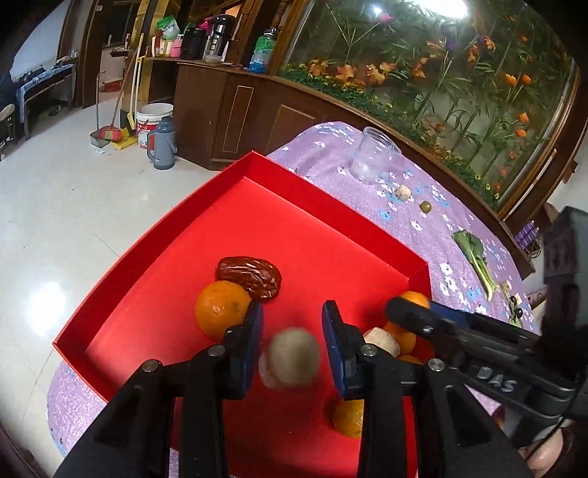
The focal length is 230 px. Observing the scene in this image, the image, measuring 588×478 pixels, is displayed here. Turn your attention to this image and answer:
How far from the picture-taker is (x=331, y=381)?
0.140m

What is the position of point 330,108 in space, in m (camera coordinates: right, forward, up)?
(0.208, 1.097, 0.790)

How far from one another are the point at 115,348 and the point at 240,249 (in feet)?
0.400

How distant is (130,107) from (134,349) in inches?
80.85

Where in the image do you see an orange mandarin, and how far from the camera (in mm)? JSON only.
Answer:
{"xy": [222, 309], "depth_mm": 115}

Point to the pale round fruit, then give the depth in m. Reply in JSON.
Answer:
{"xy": [289, 359], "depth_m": 0.111}

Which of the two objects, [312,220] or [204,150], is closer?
[312,220]

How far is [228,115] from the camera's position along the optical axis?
119.2 centimetres

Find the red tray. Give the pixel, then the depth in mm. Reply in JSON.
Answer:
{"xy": [154, 235], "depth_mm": 127}

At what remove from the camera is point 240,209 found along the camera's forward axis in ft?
0.669

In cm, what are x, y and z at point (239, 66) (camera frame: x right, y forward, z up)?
(-33.3, 103.3, 111.7)

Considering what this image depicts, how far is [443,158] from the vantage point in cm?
108.9

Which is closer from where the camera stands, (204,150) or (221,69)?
(221,69)

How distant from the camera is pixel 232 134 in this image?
1.317 m

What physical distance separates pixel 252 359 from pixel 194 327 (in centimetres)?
6.5

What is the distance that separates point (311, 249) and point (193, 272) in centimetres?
10.9

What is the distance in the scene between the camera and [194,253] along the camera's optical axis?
15.8 centimetres

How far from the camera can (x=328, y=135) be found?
458mm

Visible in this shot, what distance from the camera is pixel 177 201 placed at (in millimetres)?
1199
